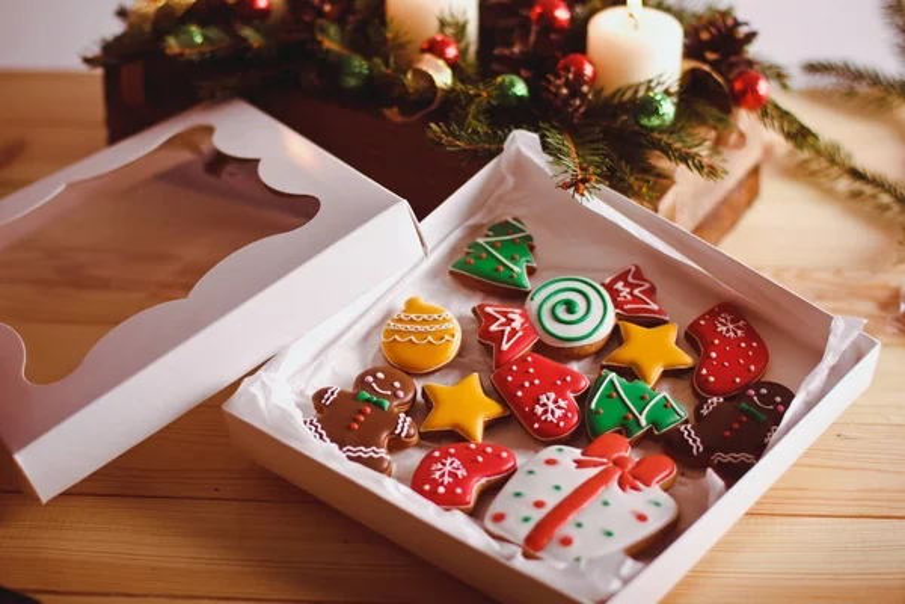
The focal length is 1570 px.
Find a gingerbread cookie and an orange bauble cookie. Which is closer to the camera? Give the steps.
Gingerbread cookie: pixel (585, 502), depth ≈ 76.1 cm
Orange bauble cookie: pixel (421, 337), depth ≈ 86.0 cm
Depths: 76.1 < 86.0
Closer: gingerbread cookie
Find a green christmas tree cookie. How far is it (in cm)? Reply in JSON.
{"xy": [629, 408], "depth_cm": 81.9}
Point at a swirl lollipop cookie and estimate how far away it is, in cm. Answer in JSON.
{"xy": [572, 316], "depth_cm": 86.8}
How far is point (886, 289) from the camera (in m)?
0.954
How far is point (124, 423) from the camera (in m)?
0.789
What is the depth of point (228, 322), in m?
0.809
